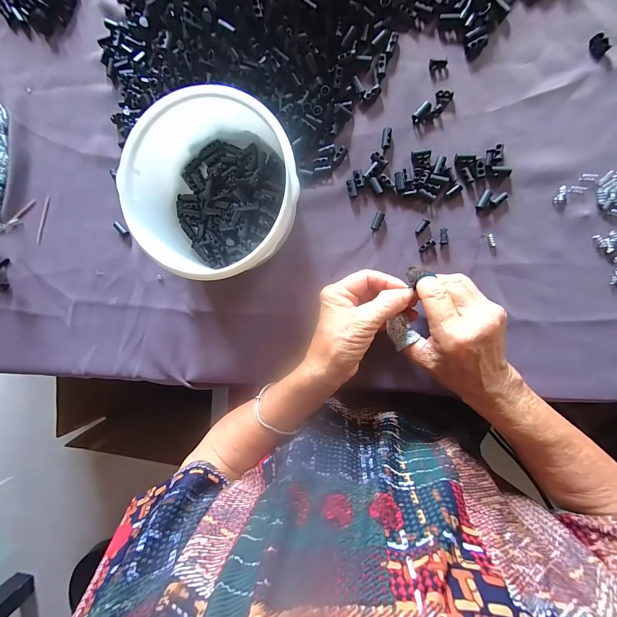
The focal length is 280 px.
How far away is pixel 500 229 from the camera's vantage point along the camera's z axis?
27.9 cm

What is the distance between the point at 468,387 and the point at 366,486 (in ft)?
0.388

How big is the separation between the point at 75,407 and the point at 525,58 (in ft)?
3.249

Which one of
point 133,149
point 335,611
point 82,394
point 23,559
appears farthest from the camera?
point 23,559

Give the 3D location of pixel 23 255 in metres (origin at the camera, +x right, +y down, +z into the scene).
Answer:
(-0.370, -0.070, 0.359)

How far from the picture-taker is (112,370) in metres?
0.350

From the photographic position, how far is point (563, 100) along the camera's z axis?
10.29 inches

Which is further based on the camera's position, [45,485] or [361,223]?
[45,485]

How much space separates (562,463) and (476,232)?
0.222m

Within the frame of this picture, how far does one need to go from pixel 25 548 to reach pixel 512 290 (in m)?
2.275

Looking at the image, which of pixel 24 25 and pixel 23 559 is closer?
pixel 24 25

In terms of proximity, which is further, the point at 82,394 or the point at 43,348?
the point at 82,394

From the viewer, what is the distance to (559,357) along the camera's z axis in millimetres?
280

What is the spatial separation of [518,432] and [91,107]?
1.862 feet

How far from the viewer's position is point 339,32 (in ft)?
0.888

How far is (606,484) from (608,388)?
0.303 feet

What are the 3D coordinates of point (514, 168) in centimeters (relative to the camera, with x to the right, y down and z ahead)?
(20.6, -13.9, 27.5)

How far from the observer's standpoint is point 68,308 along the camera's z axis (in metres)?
0.355

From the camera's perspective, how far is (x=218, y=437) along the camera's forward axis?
0.288m

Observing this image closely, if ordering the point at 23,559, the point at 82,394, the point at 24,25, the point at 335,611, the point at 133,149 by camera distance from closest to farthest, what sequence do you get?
the point at 335,611 → the point at 133,149 → the point at 24,25 → the point at 82,394 → the point at 23,559

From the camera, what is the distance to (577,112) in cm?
26.0

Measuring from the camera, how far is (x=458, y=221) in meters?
0.284

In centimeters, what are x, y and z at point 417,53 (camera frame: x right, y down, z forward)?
(10.9, -25.5, 27.6)
